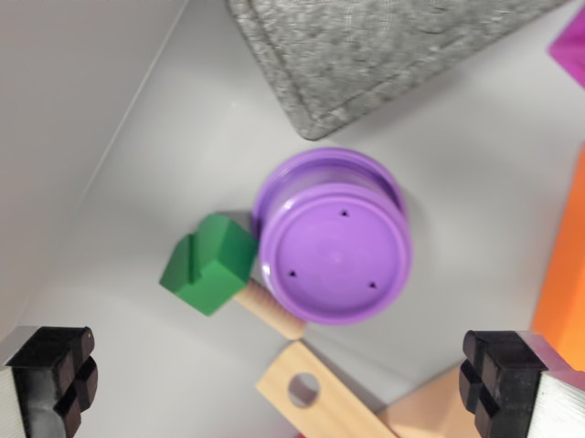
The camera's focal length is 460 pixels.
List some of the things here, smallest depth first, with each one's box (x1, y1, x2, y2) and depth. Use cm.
1. gray felt object: [228, 0, 567, 140]; 13.8 cm
2. purple plastic cup: [252, 148, 412, 325]; 14.4 cm
3. green toy block: [160, 214, 258, 316]; 14.8 cm
4. wooden block with hole: [378, 366, 480, 438]; 18.6 cm
5. wooden block with hole: [257, 341, 398, 438]; 19.1 cm

